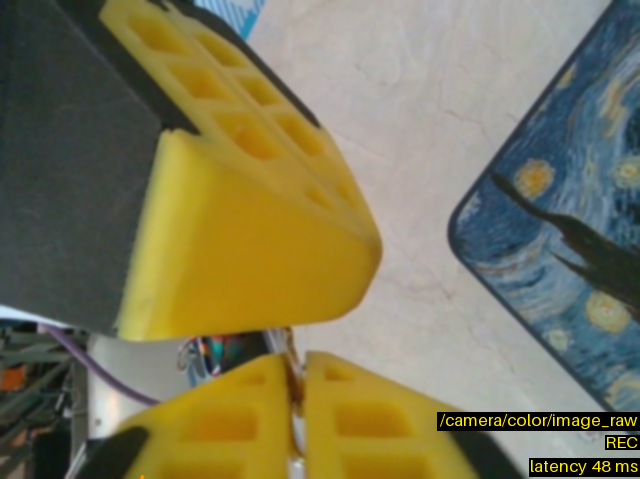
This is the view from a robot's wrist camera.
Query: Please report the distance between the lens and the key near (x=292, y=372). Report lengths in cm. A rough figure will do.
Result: 8cm
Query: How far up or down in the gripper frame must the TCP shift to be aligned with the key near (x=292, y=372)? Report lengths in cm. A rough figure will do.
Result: 1cm up
